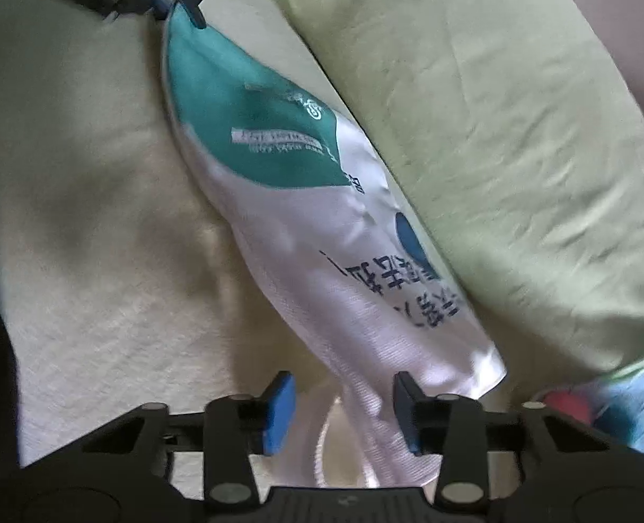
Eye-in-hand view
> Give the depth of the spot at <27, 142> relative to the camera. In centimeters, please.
around 12.4 centimeters
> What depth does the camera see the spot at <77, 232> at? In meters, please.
around 0.130 meters
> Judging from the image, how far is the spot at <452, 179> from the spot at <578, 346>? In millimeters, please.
around 340 millimeters
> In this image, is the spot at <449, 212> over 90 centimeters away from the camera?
nope
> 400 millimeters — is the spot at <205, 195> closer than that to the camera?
yep
